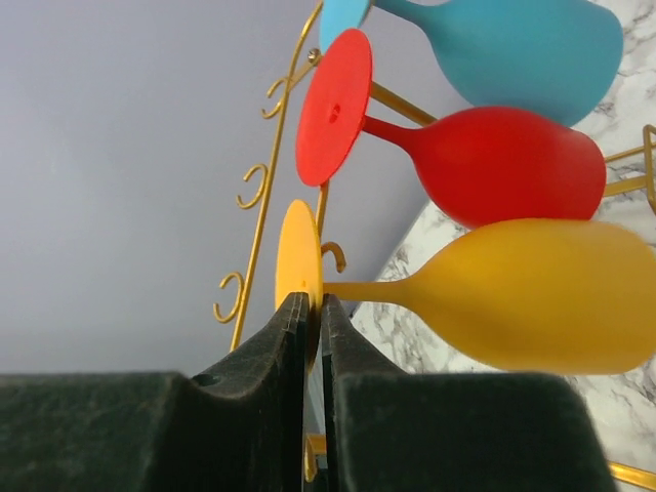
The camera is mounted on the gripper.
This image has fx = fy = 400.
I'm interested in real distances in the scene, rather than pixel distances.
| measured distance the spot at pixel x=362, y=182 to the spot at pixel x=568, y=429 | 62.7 centimeters. |
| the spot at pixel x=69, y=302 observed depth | 63.2 centimeters. |
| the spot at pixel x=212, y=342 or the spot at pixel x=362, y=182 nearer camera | The spot at pixel x=362, y=182. |
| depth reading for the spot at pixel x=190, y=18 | 46.4 centimeters. |
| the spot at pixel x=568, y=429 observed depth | 3.0 centimeters. |
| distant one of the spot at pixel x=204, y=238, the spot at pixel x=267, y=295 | The spot at pixel x=267, y=295. |
